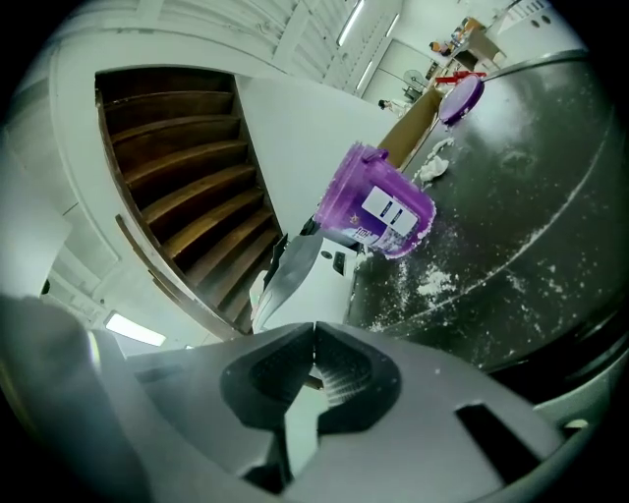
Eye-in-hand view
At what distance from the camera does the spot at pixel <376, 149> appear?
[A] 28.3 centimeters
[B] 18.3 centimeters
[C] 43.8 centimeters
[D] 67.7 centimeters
[B] 18.3 centimeters
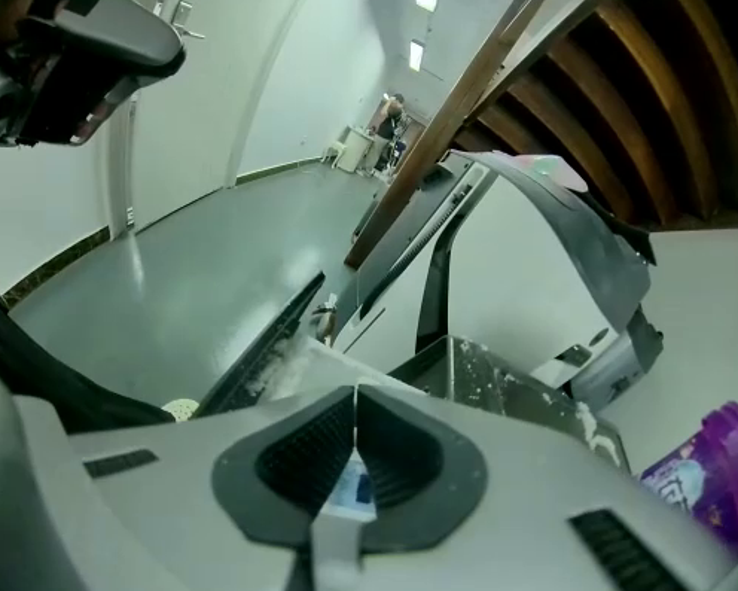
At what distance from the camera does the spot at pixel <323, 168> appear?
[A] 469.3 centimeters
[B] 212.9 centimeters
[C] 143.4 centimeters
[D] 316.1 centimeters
[D] 316.1 centimeters
